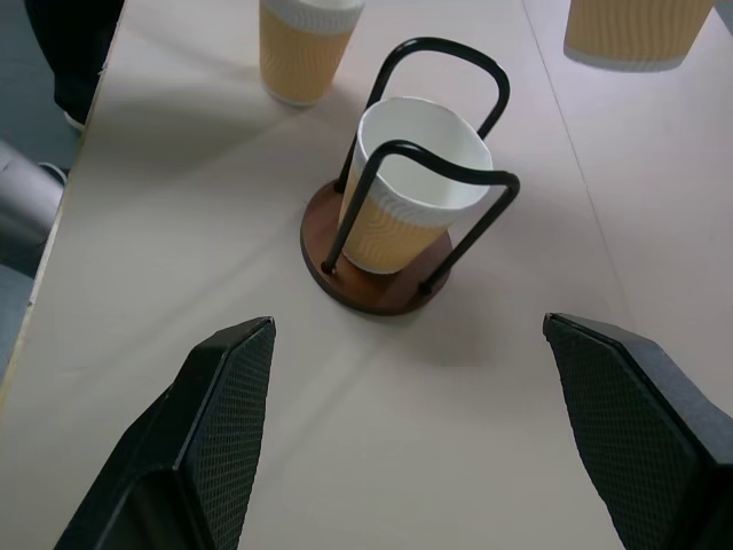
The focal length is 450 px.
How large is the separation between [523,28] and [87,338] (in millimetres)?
522

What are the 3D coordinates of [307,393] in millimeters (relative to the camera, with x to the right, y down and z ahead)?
(-31, 66, 249)

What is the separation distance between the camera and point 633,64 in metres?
0.219

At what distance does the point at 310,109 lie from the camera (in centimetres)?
34.5

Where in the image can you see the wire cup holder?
(385,245)

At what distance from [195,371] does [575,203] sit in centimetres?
39.5

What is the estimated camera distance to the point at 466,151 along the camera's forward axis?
0.800ft

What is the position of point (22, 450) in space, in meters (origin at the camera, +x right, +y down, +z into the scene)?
(-0.158, 0.082, 0.206)

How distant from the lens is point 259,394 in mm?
91

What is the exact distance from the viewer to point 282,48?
0.300 m

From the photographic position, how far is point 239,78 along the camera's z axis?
1.103 feet

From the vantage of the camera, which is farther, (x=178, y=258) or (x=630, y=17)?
(x=178, y=258)

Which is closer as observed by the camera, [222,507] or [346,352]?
[222,507]

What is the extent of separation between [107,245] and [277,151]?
12.8 centimetres

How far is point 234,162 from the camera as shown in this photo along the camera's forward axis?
11.88 inches

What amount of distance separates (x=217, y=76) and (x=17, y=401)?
0.246 m

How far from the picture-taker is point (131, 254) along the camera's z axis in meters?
0.253

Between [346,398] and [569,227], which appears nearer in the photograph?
[346,398]
